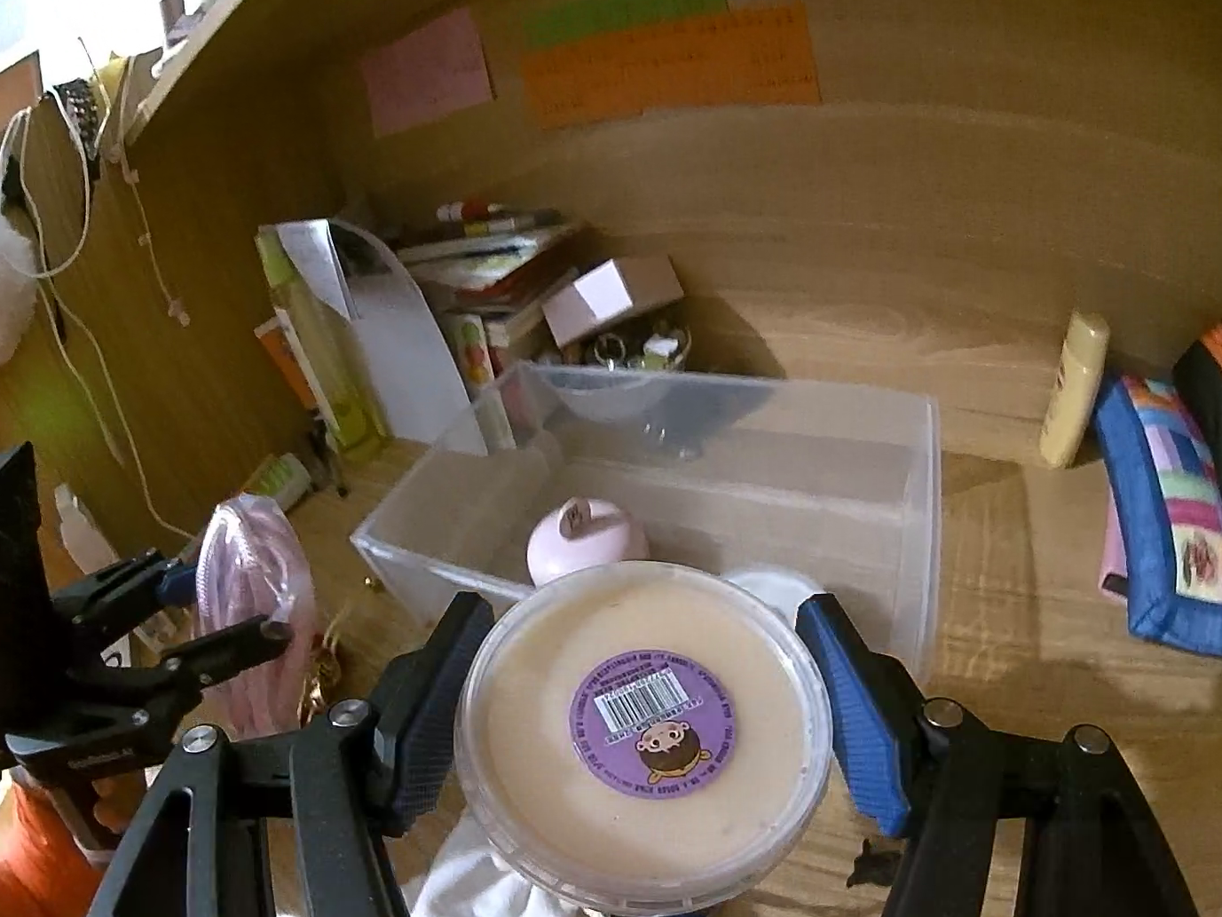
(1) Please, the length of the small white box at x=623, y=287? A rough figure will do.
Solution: 97 mm
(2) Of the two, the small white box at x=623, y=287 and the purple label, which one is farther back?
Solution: the small white box
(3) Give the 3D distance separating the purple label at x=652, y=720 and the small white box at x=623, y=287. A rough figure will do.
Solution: 288 mm
